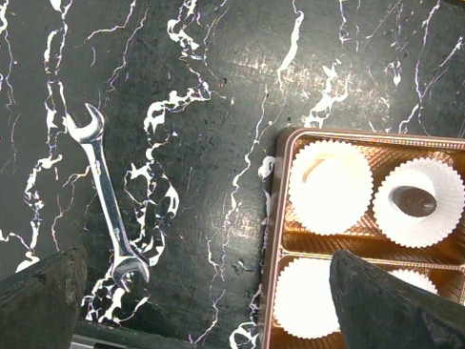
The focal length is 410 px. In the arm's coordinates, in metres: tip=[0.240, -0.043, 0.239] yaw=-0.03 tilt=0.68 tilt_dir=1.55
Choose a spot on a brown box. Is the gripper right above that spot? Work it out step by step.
Brown box: at (451, 261)
Where the gripper would land: (210, 180)
Error right in the image ≈ 0.198 m
Error up in the image ≈ -0.060 m
Image right, in the arm's axes = (cos(yaw), sin(yaw)) = (cos(-0.03), sin(-0.03)) = (1.000, -0.030)
Image up, in the arm's axes = (-sin(yaw), cos(yaw)) = (0.030, 1.000)
Move = error right · image right + error up · image up = 0.198 · (1.000, -0.030) + (-0.060) · (0.030, 1.000) = (0.196, -0.066) m
New position = tip + move = (0.240, -0.043) + (0.196, -0.066) = (0.436, -0.109) m
Length of the move = √(0.196² + (-0.066)²) = 0.207 m
Lined up (within 0.02 m)? 0.207 ≥ 0.02, so no
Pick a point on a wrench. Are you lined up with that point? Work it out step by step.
Wrench: at (129, 262)
Where the gripper would land: (210, 180)
Error right in the image ≈ -0.076 m
Error up in the image ≈ -0.078 m
Image right, in the arm's axes = (cos(yaw), sin(yaw)) = (cos(-0.03), sin(-0.03)) = (1.000, -0.030)
Image up, in the arm's axes = (-sin(yaw), cos(yaw)) = (0.030, 1.000)
Move = error right · image right + error up · image up = -0.076 · (1.000, -0.030) + (-0.078) · (0.030, 1.000) = (-0.078, -0.076) m
New position = tip + move = (0.240, -0.043) + (-0.078, -0.076) = (0.162, -0.119) m
Length of the move = √((-0.078)² + (-0.076)²) = 0.109 m
Lined up (within 0.02 m)? 0.109 ≥ 0.02, so no
